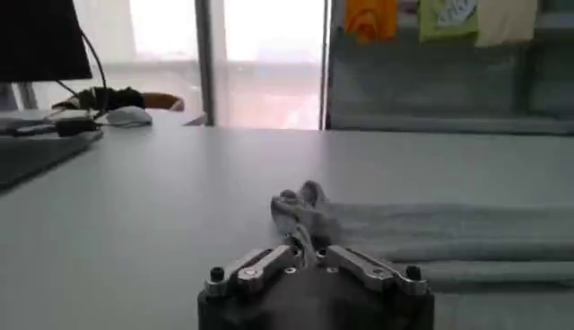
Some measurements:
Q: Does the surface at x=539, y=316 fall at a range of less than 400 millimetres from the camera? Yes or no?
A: Yes.
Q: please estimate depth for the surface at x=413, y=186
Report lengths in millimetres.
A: Roughly 361 millimetres.
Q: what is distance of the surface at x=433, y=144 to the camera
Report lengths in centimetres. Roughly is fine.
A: The depth is 54 centimetres.
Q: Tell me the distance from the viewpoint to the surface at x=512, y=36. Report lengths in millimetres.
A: 1020 millimetres, roughly.
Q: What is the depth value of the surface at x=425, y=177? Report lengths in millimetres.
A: It's about 395 millimetres away.
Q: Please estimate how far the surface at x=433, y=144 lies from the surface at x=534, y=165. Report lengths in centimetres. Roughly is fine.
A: It comes to 15 centimetres.
